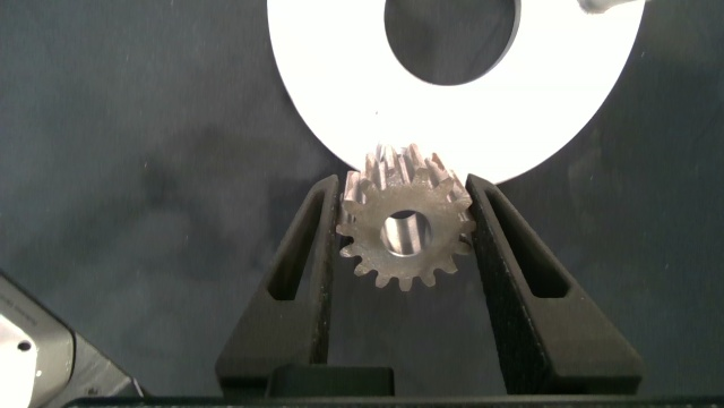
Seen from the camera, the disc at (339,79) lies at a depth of 14.3cm.
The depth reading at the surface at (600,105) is 15.0cm.
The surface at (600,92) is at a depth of 14.0cm.
